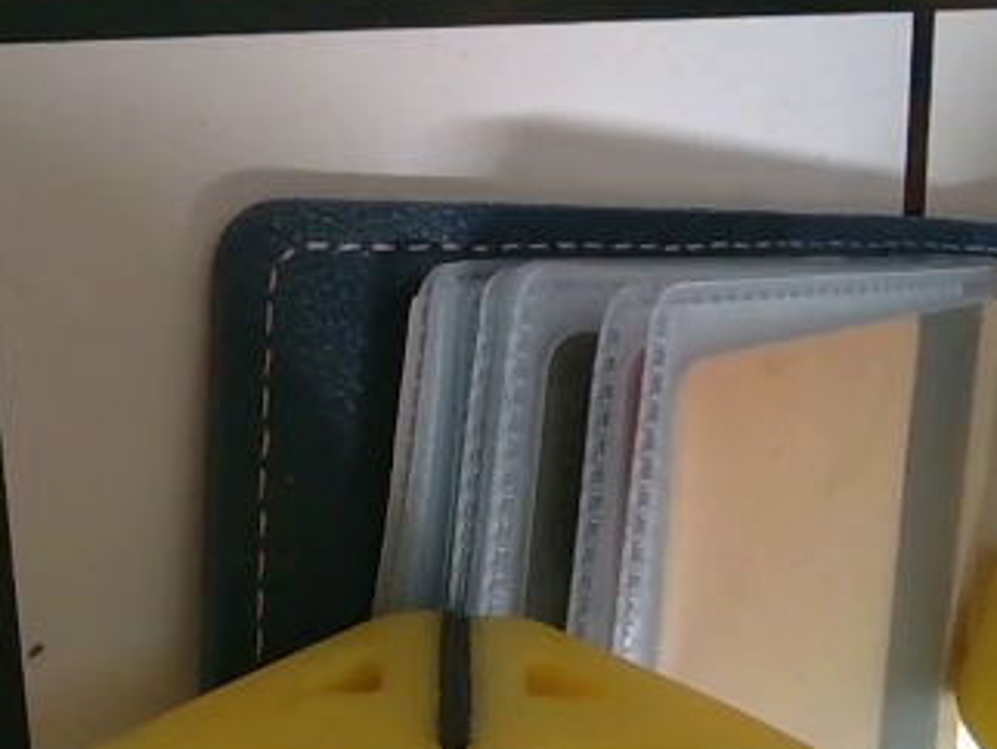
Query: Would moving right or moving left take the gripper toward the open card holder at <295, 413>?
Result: left
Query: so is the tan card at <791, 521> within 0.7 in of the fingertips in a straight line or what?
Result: no
